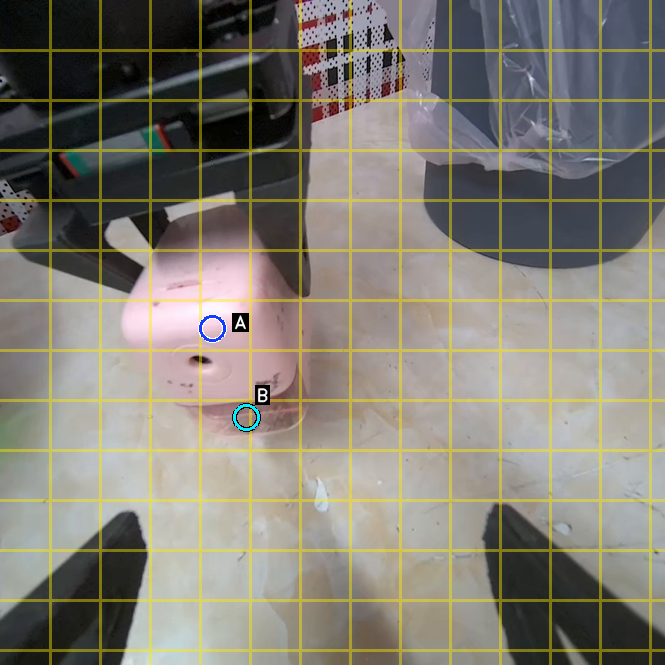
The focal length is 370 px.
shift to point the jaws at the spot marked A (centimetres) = left 3.3, then up 3.3
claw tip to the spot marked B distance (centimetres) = 7.3
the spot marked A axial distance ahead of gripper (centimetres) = 4.6
